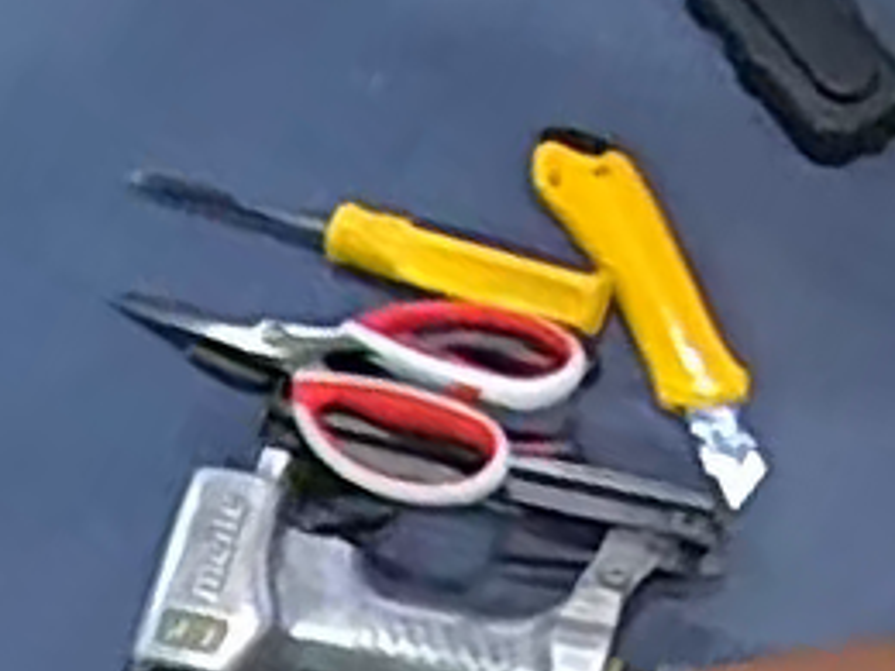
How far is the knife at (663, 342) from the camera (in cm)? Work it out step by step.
Opposite edges: (553, 130), (761, 487)
Actual span parallel to the image plane: about 16.1 cm
Span in pixels = sqrt((761 - 553)^2 + (487 - 130)^2) = 413 px
Focal length: about 1950 px
Distance from the camera = focal length * actual span / span in pixels = 1950 * 16.1 / 413 = 76.0 cm
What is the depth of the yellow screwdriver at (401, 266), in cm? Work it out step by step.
Opposite edges: (135, 175), (612, 312)
Actual span parallel to the image plane: about 19.6 cm
Span in pixels = sqrt((612 - 135)^2 + (312 - 175)^2) = 496 px
Distance from the camera = focal length * actual span / span in pixels = 1950 * 19.6 / 496 = 77.1 cm
